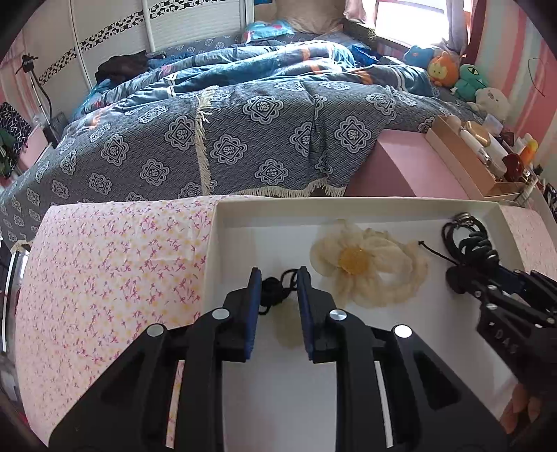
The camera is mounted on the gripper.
Is pixel [259, 57] nearer the camera than pixel [230, 176], or is it the reverse?
pixel [230, 176]

how far away is pixel [230, 176] from pixel [312, 374]
I need it in inches.
18.2

what depth is pixel [447, 326] at
I need it in inches.
4.9

which one is more distant pixel [420, 243] or pixel [261, 168]
pixel [261, 168]

What's the camera's distance to pixel [243, 178]? I need it in inches.
20.3

